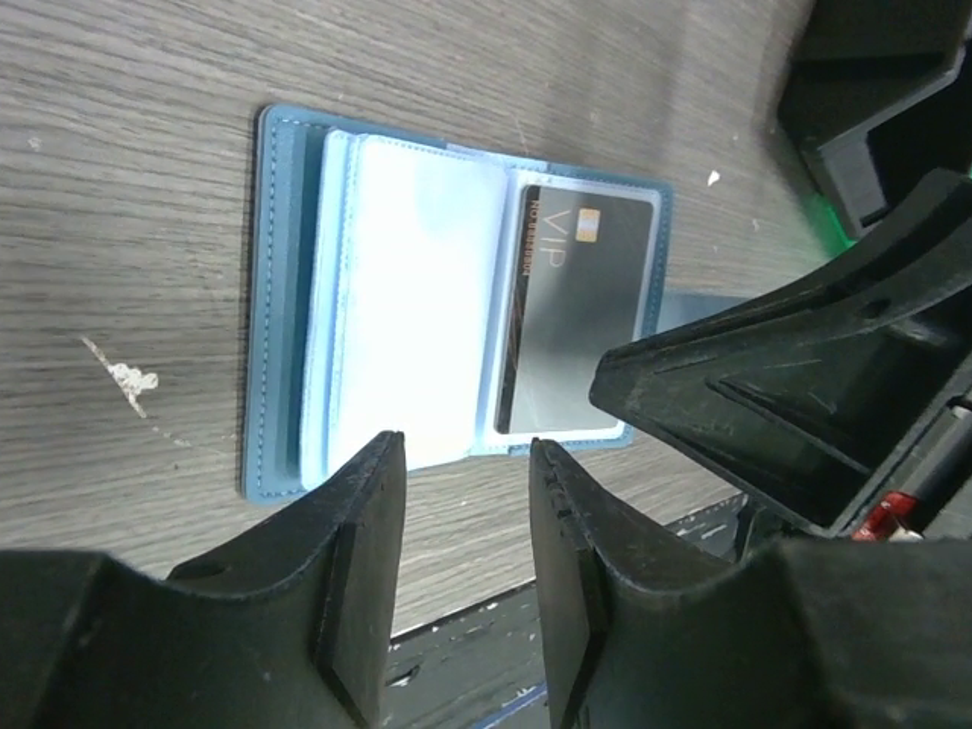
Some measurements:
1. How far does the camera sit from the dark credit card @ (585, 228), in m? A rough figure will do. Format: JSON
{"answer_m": 0.23}
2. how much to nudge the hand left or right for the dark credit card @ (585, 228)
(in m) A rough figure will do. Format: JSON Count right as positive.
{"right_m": 0.04}
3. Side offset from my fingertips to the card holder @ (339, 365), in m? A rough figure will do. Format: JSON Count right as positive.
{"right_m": -0.03}
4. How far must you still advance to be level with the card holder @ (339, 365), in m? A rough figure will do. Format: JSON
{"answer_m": 0.03}
